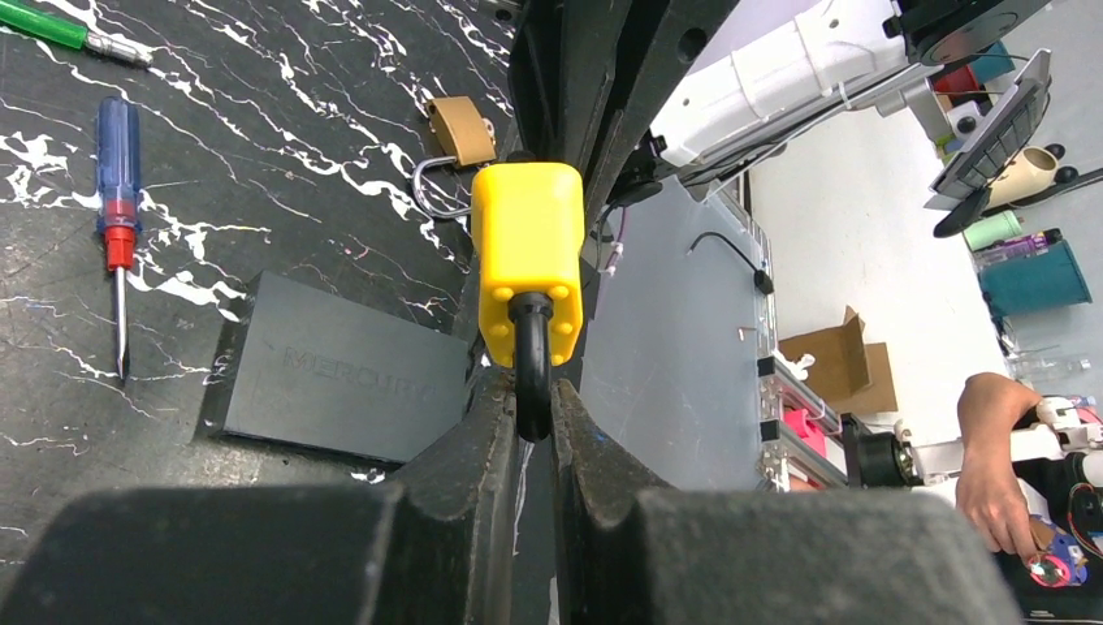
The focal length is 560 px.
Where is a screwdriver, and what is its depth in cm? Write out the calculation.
Location: (116, 123)
Edge pixels: (117, 96), (121, 380)
Size in pixels = √((121 − 117)² + (380 − 96)²) = 284 px
True size ≈ 16.2 cm
Depth = focal length × true size / size in pixels = 560 × 16.2 / 284 = 31.9 cm
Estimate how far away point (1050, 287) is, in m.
2.06
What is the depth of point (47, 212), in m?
0.29
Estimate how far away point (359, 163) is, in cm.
44.8
